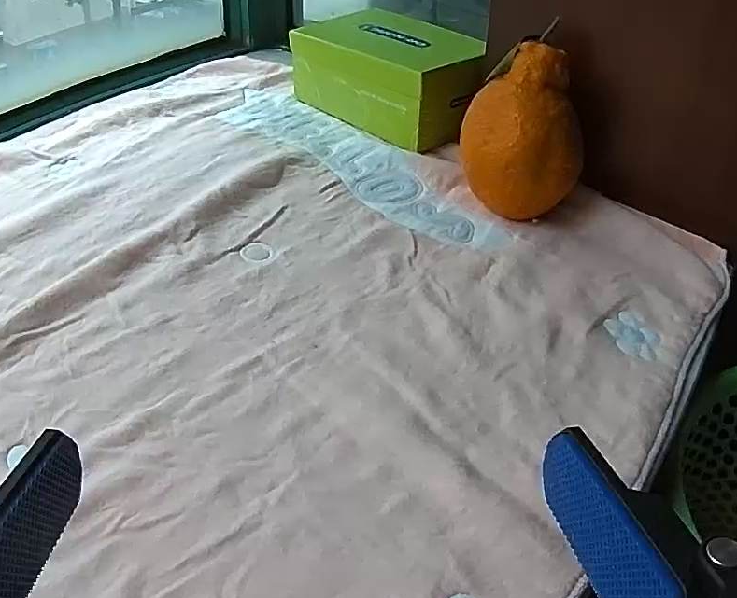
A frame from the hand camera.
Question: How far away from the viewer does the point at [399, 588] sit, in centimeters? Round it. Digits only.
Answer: 25

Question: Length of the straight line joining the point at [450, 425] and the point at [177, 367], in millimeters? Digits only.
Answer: 172

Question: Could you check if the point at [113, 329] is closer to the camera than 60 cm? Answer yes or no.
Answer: yes

